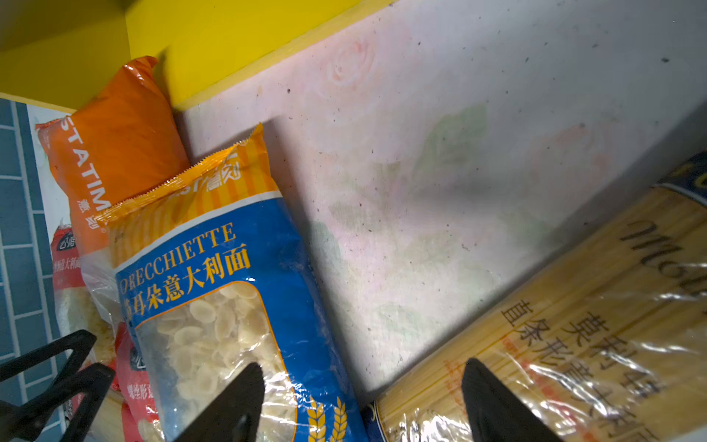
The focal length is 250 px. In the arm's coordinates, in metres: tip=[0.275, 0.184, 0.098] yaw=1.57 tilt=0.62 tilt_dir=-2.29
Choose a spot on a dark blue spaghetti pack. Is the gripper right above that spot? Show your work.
Dark blue spaghetti pack: pixel (573, 325)
Where the gripper would land: (416, 300)
Error right in the image ~ 0.080 m
Error up in the image ~ 0.007 m (as if seen from straight overhead; perspective puts the point's pixel below the landing spot)
Image right, in the arm's axes = (cos(yaw), sin(yaw)) = (cos(1.57), sin(1.57)) = (0.001, 1.000)
Image up, in the arm's axes = (-sin(yaw), cos(yaw)) = (-1.000, 0.001)
Move = error right * image right + error up * image up = 0.080 * (0.001, 1.000) + 0.007 * (-1.000, 0.001) = (-0.007, 0.080) m
Goal = tip + move = (0.275, 0.184) + (-0.007, 0.080) = (0.268, 0.264) m
Distance to move = sqrt((-0.007)**2 + 0.080**2) = 0.080 m
Lined up (within 0.02 m)? 0.080 >= 0.02, so no
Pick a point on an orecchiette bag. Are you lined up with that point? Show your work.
Orecchiette bag: pixel (214, 306)
Where the gripper would land: (416, 300)
Error right in the image ~ -0.121 m
Error up in the image ~ -0.003 m
Image right, in the arm's axes = (cos(yaw), sin(yaw)) = (cos(1.57), sin(1.57)) = (0.001, 1.000)
Image up, in the arm's axes = (-sin(yaw), cos(yaw)) = (-1.000, 0.001)
Move = error right * image right + error up * image up = -0.121 * (0.001, 1.000) + (-0.003) * (-1.000, 0.001) = (0.003, -0.121) m
Goal = tip + move = (0.275, 0.184) + (0.003, -0.121) = (0.278, 0.063) m
Distance to move = sqrt(0.003**2 + (-0.121)**2) = 0.121 m
Lined up (within 0.02 m)? 0.121 >= 0.02, so no
